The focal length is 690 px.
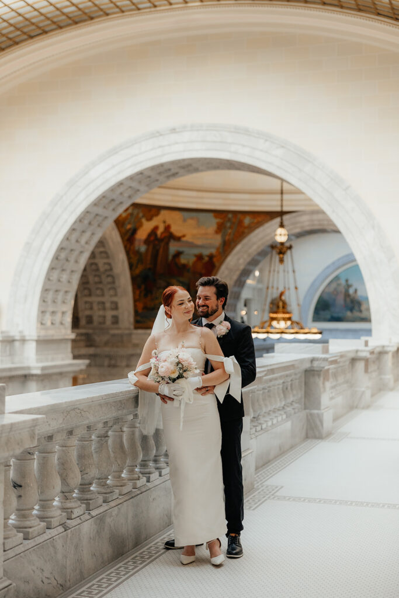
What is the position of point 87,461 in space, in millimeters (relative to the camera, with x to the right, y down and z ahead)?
(-570, 827, 3486)

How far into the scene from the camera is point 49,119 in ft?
42.7

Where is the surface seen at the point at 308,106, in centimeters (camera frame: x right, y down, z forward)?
(183, -324, 1155)

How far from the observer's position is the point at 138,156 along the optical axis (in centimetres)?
1230

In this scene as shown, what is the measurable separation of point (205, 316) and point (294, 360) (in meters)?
3.47

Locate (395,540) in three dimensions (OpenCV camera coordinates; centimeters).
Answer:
(112, 138, 392)

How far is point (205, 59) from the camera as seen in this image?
12.1 metres

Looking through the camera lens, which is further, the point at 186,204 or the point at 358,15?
the point at 186,204

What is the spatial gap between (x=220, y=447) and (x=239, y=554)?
60cm

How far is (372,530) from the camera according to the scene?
13.5 feet

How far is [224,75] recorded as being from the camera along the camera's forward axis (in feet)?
39.3

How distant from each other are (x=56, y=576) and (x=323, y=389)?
5.18m

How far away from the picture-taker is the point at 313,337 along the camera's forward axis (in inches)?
672

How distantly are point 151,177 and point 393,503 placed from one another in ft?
30.7

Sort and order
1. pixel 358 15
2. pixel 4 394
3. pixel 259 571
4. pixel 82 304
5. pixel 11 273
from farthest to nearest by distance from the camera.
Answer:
pixel 82 304, pixel 11 273, pixel 358 15, pixel 259 571, pixel 4 394

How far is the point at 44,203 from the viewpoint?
42.5 feet

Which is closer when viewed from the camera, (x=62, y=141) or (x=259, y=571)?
(x=259, y=571)

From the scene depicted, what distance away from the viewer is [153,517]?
4.04 metres

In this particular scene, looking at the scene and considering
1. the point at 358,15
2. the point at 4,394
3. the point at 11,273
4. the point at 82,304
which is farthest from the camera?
the point at 82,304

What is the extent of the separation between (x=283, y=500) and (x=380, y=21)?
8.86m

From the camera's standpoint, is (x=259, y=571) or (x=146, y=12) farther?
(x=146, y=12)

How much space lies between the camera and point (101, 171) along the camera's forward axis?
12.5 metres

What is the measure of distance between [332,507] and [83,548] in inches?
79.3
